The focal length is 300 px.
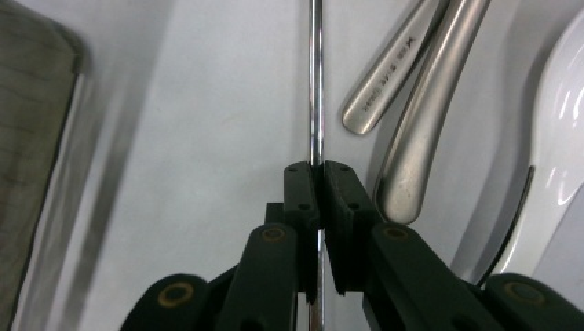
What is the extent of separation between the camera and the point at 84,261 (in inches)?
4.69

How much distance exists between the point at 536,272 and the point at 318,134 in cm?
10.3

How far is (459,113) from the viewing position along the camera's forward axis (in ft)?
0.368

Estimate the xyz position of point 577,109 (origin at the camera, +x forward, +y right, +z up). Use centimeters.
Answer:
(10.0, 9.6, 1.9)

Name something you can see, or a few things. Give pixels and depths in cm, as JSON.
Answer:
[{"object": "metal chopstick", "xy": [314, 83], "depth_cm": 11.0}]

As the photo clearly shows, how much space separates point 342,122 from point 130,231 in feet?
0.306

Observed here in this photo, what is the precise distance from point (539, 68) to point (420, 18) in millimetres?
48

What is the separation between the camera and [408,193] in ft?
0.375

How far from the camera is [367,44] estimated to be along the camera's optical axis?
10.9 centimetres

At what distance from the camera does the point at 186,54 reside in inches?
4.33

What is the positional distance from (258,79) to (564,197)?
0.377 ft

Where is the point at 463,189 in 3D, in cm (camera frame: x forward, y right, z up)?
(11.5, 6.6, -0.9)

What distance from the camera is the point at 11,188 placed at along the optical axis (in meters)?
0.095

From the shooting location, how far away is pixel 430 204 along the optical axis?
11.6cm

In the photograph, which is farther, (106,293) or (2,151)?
(106,293)

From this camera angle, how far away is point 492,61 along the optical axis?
0.109 meters
